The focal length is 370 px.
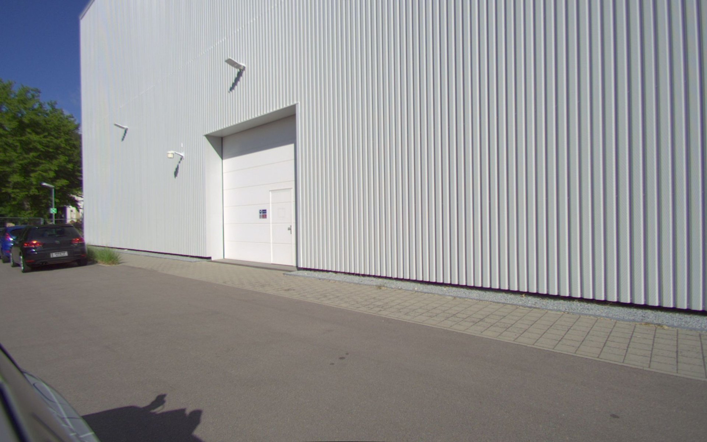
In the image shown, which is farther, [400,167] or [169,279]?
[169,279]

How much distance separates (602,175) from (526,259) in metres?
1.60

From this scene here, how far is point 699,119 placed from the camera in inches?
181

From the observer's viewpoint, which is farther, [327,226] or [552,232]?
[327,226]

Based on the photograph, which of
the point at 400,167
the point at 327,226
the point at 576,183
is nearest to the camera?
the point at 576,183

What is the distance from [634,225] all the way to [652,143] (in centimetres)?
107

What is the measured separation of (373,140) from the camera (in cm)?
797

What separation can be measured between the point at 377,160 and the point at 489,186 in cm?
248

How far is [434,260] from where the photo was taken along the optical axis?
700 cm

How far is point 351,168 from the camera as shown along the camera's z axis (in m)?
8.42

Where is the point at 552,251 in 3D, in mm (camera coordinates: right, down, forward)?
(3169, 482, 5696)

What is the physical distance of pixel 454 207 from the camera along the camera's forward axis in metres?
6.75

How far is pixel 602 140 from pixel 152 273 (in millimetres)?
10772

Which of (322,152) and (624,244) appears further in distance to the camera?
(322,152)

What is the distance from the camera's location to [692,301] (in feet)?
15.2

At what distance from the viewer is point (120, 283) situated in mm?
9034

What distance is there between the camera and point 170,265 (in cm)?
1237

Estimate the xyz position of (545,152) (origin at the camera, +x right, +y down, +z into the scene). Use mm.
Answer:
(3087, -1020, 5727)

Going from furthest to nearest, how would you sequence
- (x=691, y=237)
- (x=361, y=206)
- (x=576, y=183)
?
(x=361, y=206), (x=576, y=183), (x=691, y=237)

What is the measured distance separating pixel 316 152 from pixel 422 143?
119 inches

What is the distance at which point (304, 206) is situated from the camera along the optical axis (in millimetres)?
9476

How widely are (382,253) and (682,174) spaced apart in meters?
4.91

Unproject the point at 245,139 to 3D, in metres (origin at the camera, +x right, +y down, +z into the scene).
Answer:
(-3.47, -2.62, 12.40)
